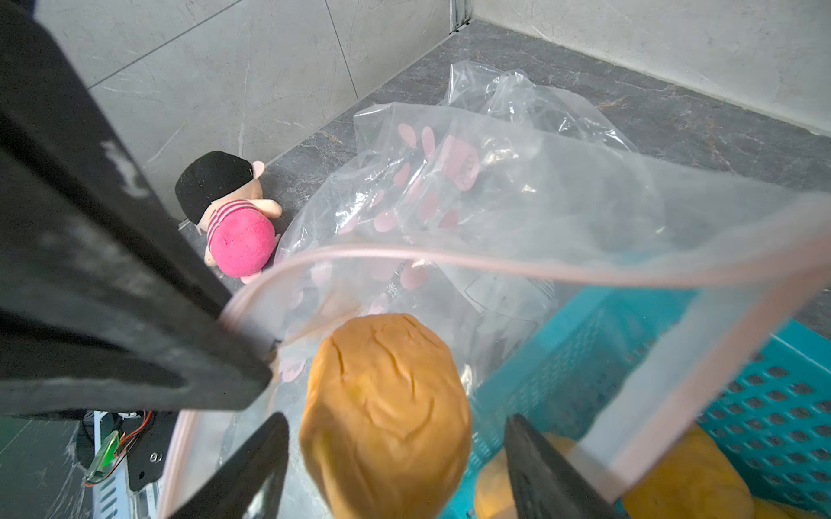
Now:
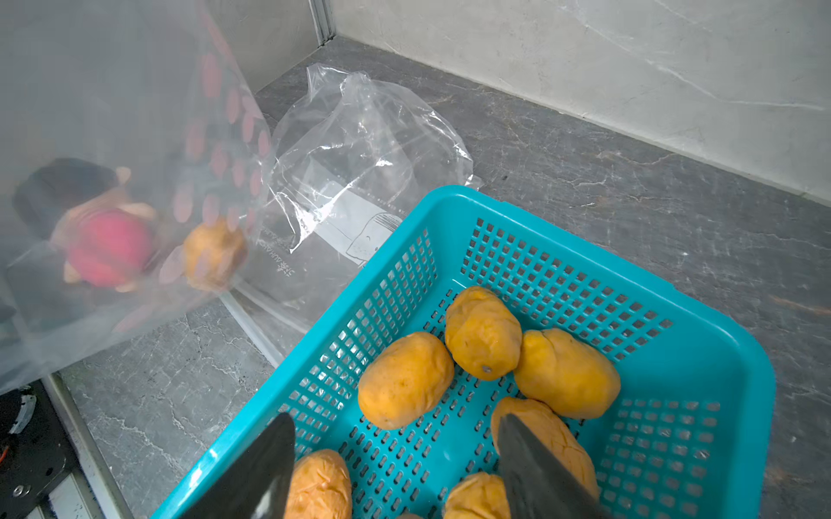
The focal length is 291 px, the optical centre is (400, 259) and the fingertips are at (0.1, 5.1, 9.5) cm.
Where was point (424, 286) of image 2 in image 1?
[572, 368]
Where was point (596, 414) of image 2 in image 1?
out of view
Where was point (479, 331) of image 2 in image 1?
[686, 494]
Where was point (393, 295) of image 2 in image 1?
[538, 385]
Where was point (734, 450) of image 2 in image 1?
out of view
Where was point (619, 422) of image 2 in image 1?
out of view
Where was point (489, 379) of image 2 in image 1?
out of view
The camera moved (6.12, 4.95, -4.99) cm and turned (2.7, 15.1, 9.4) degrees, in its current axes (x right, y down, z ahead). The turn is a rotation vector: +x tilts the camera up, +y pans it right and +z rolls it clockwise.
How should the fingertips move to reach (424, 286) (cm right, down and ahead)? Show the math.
In image 1: (572, 368)
Lens distortion: small
Without the rotation = (572, 368) rotated by (-2.7, -15.1, -9.4) degrees = (497, 349)
Disparity in x = 497 - 424 = 73 px
Pixels from centre = 497 - 400 = 97 px
Depth = (focal length × move right - pixels from centre × move ahead) / disparity = (291 × 6.12 - 97 × (-4.99)) / 73 = (1780.92 - (-484.03)) / 73 = 2264.95 / 73 = 31.0 cm
Right of the camera ≈ 2.5 cm
Down from the camera ≈ 2.6 cm
From the fingertips = (right, down, depth) - fingertips = (2.5, 2.6, 31.0) - (0.1, 5.1, 9.5) = (2.4, -2.5, 21.5) cm
Between the fingers? no
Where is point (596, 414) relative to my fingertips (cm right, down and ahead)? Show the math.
In image 1: out of view, so can't triangulate
Depth by eye ≈ 22.8 cm
Right of the camera ≈ 15.4 cm
Down from the camera ≈ 11.4 cm
From the fingertips = (right, down, depth) - fingertips = (15.4, 11.4, 22.8) - (0.1, 5.1, 9.5) = (15.3, 6.3, 13.3) cm
Between the fingers? no
